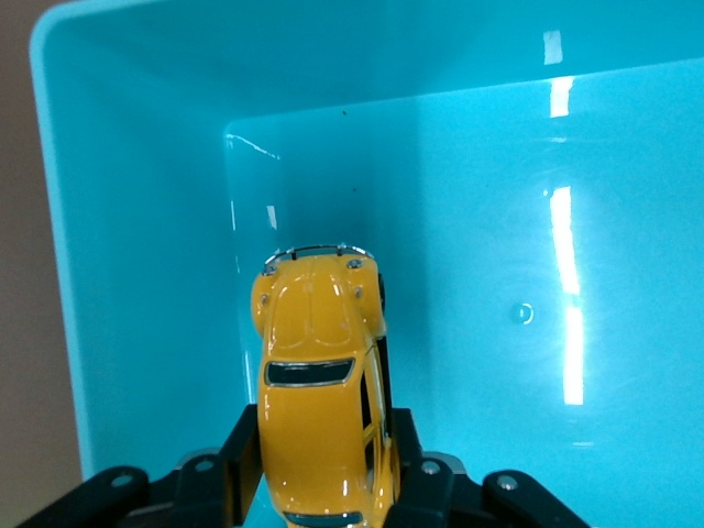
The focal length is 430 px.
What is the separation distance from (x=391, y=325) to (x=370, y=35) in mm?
133

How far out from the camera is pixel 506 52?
0.164m

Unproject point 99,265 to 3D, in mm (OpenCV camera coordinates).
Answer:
(-92, -1, 153)

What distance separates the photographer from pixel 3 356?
279 millimetres

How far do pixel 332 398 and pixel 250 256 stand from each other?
124 mm

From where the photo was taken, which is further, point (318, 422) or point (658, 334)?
point (658, 334)

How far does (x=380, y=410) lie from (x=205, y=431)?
0.355 feet

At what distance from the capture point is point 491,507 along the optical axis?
103 mm

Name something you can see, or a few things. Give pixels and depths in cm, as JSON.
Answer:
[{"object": "turquoise bin", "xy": [144, 144], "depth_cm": 17.6}, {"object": "yellow beetle car", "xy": [320, 385], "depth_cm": 13.0}]

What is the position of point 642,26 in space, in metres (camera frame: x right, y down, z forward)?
(0.101, -0.085, 0.149)

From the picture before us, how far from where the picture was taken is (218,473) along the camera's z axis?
0.112m

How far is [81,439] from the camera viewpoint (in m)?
0.144

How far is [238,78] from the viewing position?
0.176 m

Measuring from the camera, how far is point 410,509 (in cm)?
9.1

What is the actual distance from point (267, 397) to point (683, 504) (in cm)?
20.6

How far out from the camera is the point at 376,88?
0.641 ft

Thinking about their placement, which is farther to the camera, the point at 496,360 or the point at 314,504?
the point at 496,360

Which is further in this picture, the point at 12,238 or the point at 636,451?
the point at 12,238
